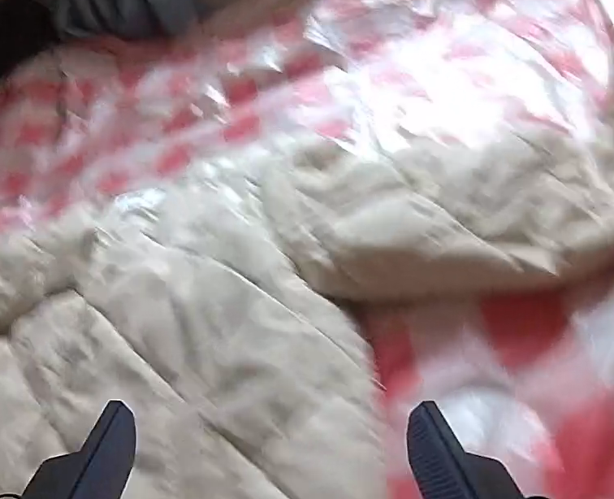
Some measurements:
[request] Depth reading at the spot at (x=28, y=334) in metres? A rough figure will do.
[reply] About 0.48 meters.
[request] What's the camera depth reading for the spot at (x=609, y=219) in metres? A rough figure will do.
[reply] About 0.30 meters.
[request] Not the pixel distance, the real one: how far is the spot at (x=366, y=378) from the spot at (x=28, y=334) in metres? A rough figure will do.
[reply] About 0.38 meters.
